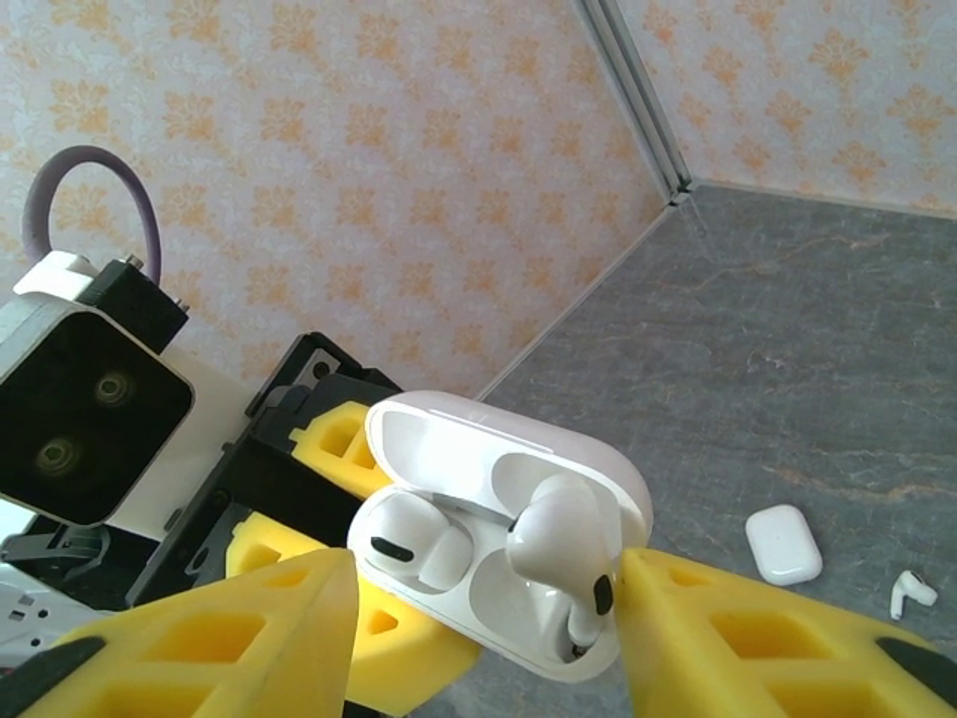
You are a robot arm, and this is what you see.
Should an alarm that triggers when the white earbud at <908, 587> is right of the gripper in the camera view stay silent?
no

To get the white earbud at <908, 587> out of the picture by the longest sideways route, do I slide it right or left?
left

